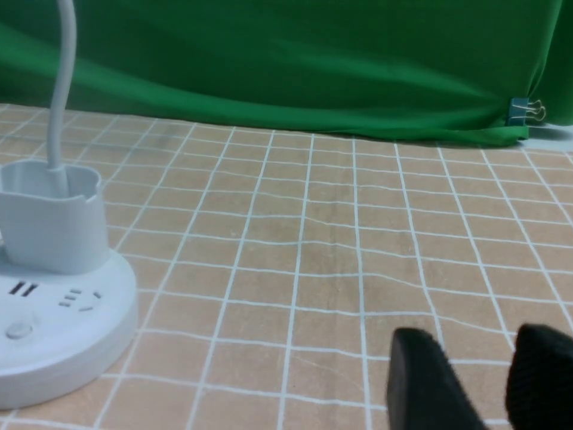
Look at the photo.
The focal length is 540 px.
distance the surface at 346,94 to the surface at 320,306 ... 348 millimetres
the surface at 246,220 depth (from camera) ... 487 millimetres
the surface at 400,230 camera range ... 484 millimetres
the surface at 212,210 depth (from camera) ... 498 millimetres
depth to the surface at 320,306 ... 389 millimetres
the surface at 125,123 range from camera ... 665 millimetres
